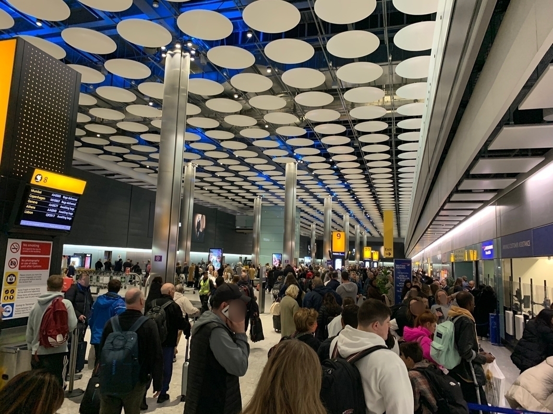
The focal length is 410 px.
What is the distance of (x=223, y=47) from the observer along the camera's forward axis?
964 centimetres

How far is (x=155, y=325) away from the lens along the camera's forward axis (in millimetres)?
3590

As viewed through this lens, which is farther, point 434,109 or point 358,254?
point 358,254

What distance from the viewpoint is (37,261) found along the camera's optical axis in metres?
5.47

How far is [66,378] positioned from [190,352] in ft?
15.0

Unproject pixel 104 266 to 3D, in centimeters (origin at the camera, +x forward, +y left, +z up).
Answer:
(2781, 1168, -408)

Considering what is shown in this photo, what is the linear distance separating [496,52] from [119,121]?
53.6 feet

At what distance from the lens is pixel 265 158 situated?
2292cm

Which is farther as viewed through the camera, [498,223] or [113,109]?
[113,109]

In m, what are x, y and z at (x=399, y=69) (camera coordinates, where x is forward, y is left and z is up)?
(10.23, -3.07, 3.44)

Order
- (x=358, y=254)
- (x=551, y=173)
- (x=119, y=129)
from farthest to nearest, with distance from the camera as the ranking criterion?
(x=358, y=254)
(x=119, y=129)
(x=551, y=173)

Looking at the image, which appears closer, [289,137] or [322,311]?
[322,311]

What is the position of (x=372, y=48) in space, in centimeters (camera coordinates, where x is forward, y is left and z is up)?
(916, -214, 356)

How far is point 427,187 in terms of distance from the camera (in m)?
13.3

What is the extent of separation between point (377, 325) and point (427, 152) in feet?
30.4

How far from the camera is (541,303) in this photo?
8.94 m

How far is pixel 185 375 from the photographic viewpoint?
4941mm

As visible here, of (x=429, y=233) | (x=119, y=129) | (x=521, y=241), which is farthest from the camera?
(x=429, y=233)

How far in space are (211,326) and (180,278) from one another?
17589 millimetres

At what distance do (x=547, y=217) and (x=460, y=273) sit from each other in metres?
13.9

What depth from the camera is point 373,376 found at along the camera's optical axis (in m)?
2.06

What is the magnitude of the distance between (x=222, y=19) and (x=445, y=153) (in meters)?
6.23

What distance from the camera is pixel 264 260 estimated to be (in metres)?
39.6
